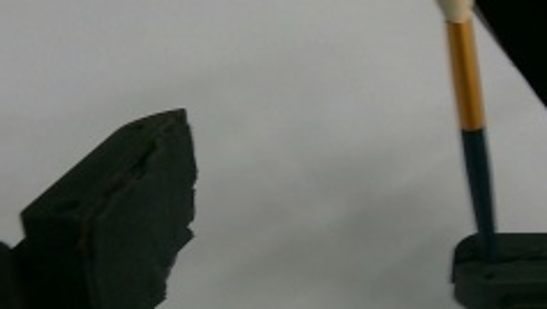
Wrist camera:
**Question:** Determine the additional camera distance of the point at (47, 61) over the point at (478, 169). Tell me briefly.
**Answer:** 5.7 inches behind.

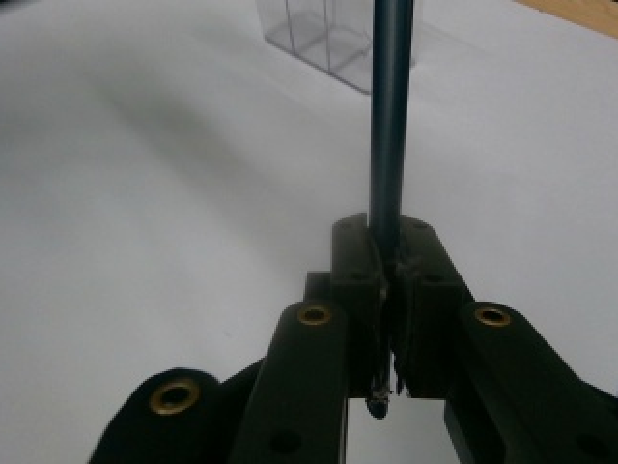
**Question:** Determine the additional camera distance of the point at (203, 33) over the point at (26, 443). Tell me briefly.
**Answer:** 7.1 inches behind.

